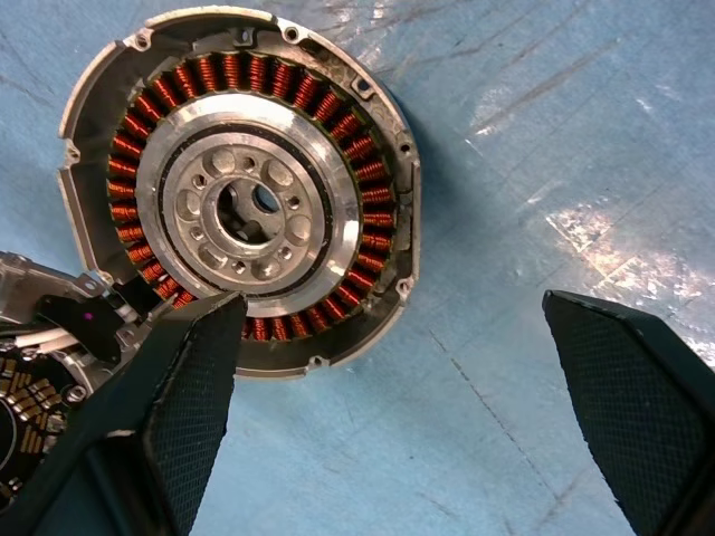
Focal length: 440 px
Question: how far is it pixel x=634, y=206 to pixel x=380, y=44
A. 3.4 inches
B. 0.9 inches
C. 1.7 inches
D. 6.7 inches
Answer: A.

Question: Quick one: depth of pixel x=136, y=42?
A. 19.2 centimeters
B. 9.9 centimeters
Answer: B.

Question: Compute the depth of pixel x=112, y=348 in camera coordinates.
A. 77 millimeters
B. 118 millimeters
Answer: B.

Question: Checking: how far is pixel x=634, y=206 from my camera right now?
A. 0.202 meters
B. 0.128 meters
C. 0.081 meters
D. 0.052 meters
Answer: B.

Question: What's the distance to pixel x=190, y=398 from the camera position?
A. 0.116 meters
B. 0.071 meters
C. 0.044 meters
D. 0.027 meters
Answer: B.

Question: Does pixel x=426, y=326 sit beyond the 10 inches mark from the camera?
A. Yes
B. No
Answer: B.

